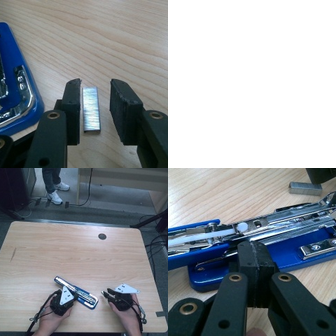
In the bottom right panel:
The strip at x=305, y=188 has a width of 0.013 metres.
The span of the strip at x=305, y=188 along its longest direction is 0.037 metres.
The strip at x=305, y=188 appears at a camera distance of 0.173 metres.
